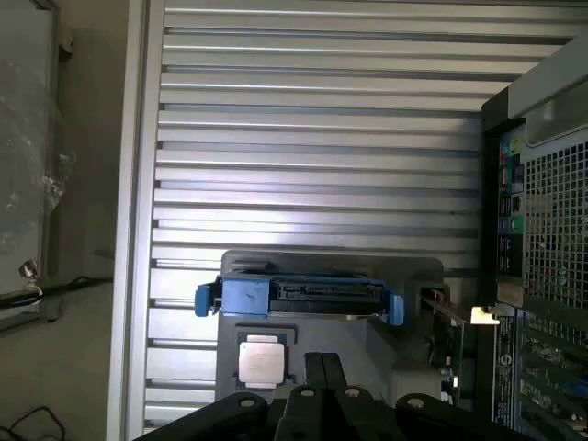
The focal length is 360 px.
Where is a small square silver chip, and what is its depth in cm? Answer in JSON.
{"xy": [260, 358], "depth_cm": 33.2}
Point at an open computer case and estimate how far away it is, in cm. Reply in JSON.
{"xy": [542, 231], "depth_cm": 27.7}
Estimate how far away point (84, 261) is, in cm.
121.0
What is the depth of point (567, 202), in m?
0.25
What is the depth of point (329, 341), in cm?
34.5
